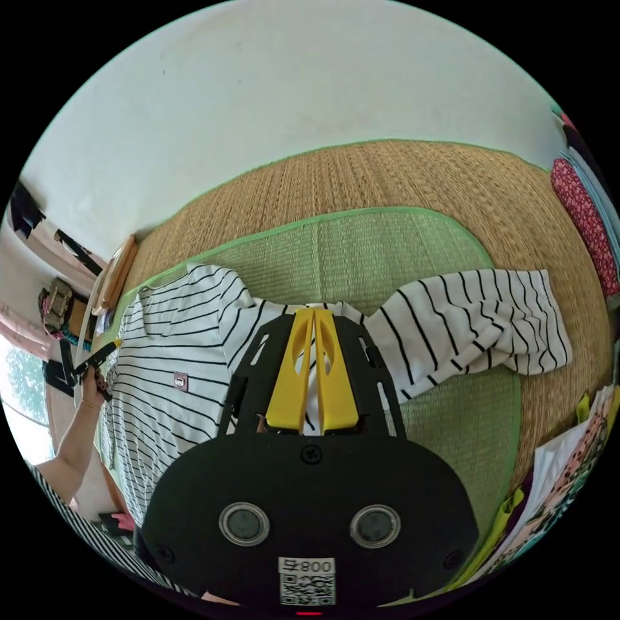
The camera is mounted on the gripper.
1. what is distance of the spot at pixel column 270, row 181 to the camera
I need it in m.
0.406 meters
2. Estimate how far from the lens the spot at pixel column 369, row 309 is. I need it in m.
0.227 meters
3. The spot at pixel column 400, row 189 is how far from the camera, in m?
0.281 meters
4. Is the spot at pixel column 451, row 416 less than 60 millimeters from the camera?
no
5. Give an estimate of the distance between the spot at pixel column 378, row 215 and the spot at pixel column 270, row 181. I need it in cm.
32.8 centimeters
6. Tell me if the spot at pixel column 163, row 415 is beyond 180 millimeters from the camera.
yes
